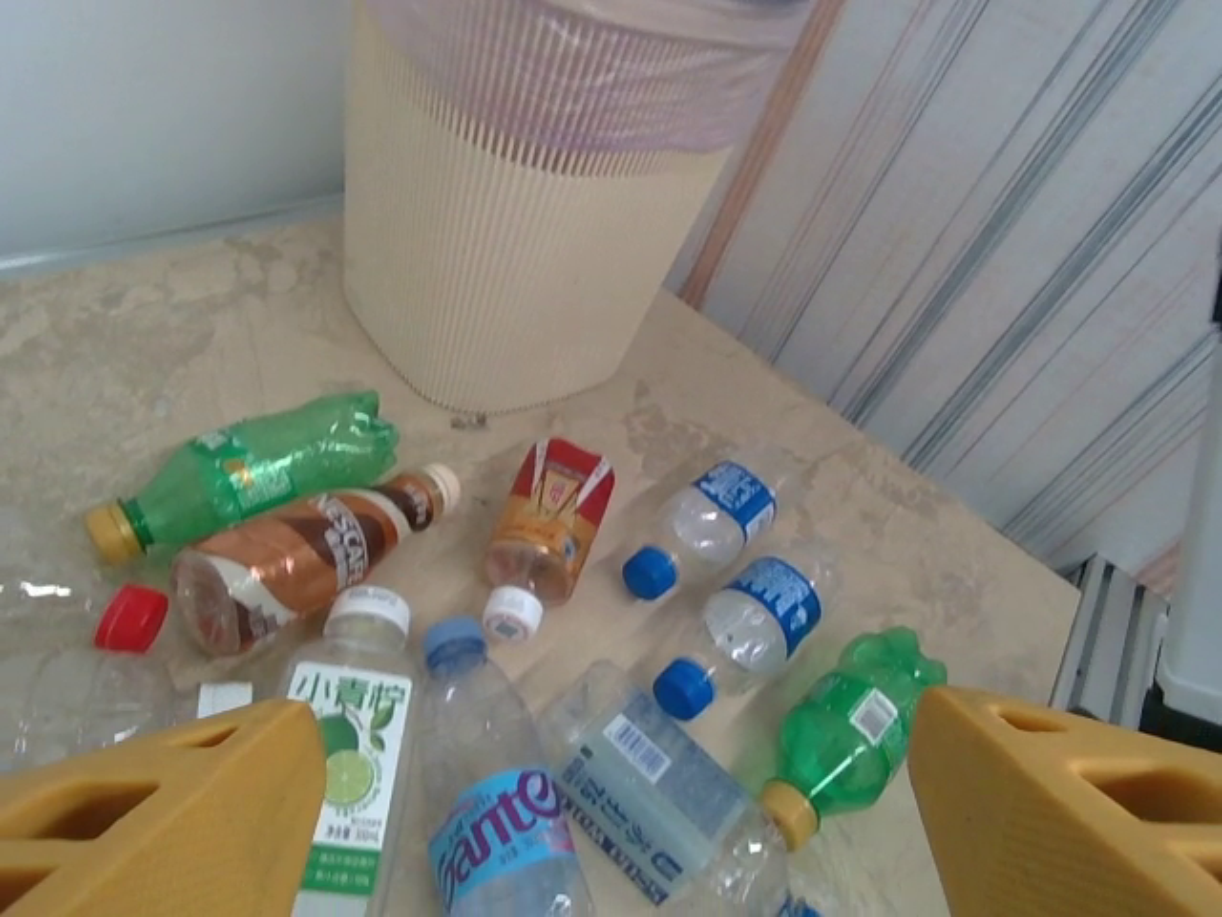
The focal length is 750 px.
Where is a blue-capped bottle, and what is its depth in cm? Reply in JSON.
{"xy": [757, 619], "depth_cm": 42.4}
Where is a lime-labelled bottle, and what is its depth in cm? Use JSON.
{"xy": [846, 734], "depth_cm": 38.4}
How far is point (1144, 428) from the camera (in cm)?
62.2
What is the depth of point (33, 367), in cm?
45.4
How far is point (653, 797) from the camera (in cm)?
33.4
